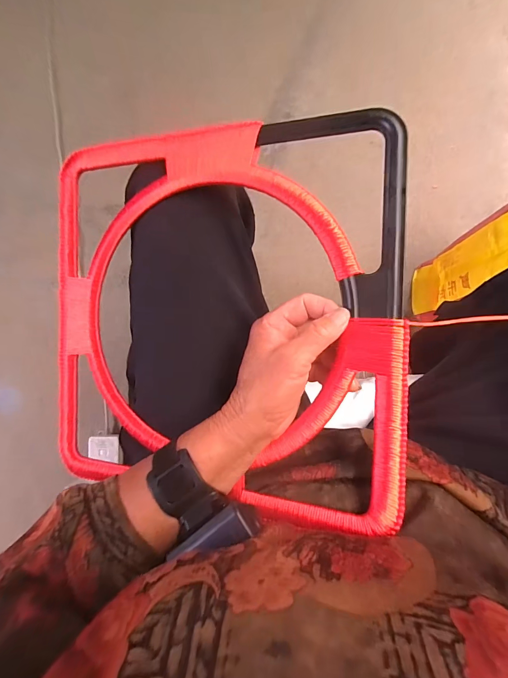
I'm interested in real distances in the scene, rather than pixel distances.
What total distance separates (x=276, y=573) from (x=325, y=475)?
0.322 feet

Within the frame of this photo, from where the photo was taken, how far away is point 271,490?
28.9cm

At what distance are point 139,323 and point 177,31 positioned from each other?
112.6 cm

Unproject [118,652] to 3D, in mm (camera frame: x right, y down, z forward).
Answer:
(-65, 151, 161)

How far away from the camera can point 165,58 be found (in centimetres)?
101.7

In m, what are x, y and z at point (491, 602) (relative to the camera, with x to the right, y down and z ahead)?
(0.125, 0.139, 0.176)

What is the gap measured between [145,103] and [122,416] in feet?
3.313

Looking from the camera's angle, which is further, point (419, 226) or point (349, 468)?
point (419, 226)

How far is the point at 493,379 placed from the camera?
0.339 m

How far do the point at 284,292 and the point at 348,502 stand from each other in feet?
2.096

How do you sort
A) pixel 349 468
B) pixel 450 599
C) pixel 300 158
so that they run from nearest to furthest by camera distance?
pixel 450 599 < pixel 349 468 < pixel 300 158

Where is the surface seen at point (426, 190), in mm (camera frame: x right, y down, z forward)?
(437, -376, 851)

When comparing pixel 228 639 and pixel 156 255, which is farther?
pixel 156 255

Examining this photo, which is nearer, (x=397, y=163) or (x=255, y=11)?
(x=397, y=163)

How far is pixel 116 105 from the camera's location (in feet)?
3.158

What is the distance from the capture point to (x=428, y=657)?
153 mm

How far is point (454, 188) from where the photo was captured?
2.725ft

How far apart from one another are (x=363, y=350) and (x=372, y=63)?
0.952 metres

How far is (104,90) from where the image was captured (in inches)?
37.78

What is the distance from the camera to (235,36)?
39.06 inches

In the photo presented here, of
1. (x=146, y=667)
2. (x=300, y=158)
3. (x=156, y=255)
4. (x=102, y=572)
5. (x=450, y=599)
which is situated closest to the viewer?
(x=146, y=667)

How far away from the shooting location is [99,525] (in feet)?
0.803

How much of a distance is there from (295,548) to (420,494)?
11.1 cm
